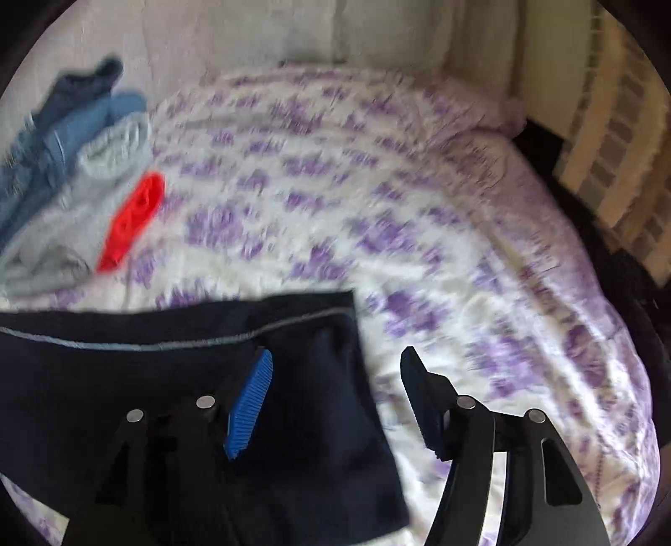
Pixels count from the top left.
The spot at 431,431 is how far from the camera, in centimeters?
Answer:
7.1
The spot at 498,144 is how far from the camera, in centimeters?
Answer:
35.1
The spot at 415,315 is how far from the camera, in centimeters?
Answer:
17.3
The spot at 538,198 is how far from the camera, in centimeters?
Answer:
30.5
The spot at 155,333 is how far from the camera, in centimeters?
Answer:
13.9
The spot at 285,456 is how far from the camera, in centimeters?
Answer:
10.4
